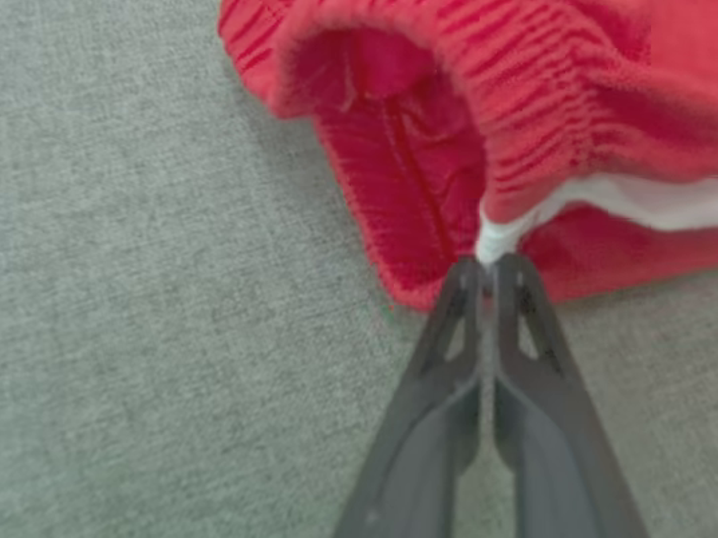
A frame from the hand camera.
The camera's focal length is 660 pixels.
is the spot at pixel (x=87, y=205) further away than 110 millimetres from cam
Yes

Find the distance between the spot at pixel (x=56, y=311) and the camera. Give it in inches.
5.3 inches

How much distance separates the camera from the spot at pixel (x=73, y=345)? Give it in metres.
0.132 metres

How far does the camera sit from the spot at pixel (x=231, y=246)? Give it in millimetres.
142 millimetres

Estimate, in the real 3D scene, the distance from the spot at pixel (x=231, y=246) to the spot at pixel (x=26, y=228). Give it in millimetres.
41 millimetres

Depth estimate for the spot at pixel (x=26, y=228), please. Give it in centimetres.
14.5 centimetres

